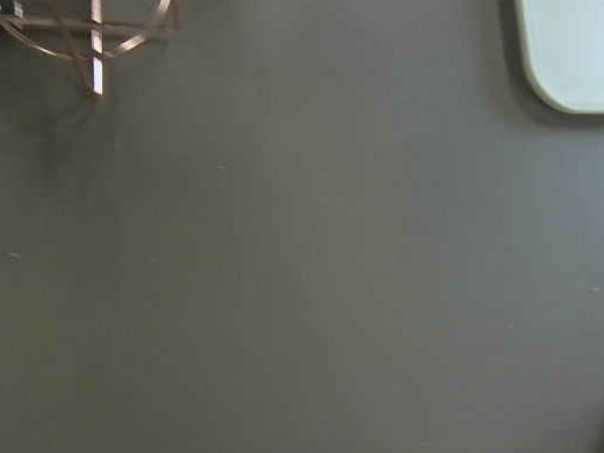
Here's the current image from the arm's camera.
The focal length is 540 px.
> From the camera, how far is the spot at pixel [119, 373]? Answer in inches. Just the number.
11.7
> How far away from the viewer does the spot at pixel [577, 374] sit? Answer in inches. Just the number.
13.5
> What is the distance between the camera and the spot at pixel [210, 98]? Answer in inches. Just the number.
13.0
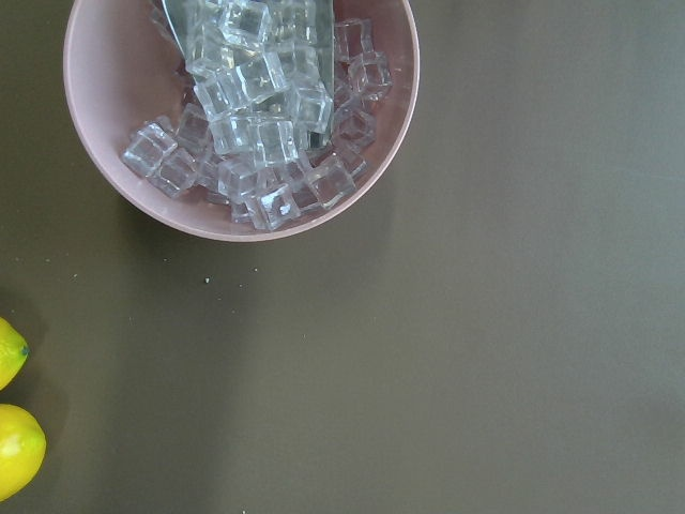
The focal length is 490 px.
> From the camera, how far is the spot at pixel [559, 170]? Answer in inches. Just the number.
14.7
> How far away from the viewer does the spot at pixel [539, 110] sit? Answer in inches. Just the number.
14.7
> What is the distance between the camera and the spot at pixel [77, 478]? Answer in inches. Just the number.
14.6
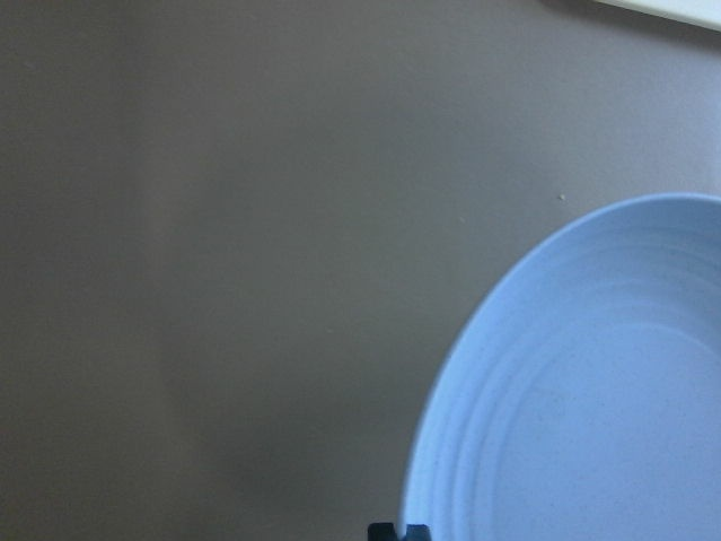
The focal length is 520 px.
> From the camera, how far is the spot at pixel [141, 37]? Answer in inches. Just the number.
9.9
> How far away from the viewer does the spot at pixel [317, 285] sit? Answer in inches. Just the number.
10.8
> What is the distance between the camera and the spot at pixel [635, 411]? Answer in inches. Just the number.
8.4
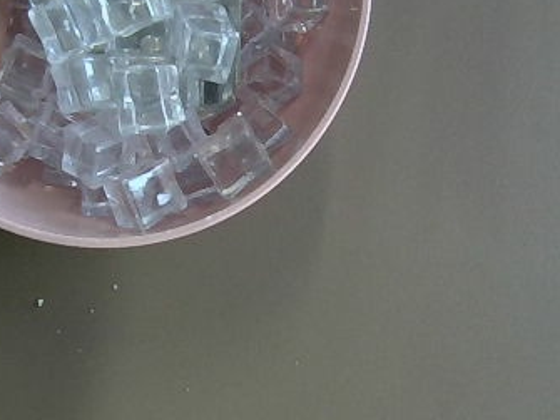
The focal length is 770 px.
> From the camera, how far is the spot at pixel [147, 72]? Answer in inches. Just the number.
11.5
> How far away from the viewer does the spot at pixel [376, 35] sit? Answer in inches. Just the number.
15.3
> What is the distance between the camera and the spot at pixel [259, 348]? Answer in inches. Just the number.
14.8
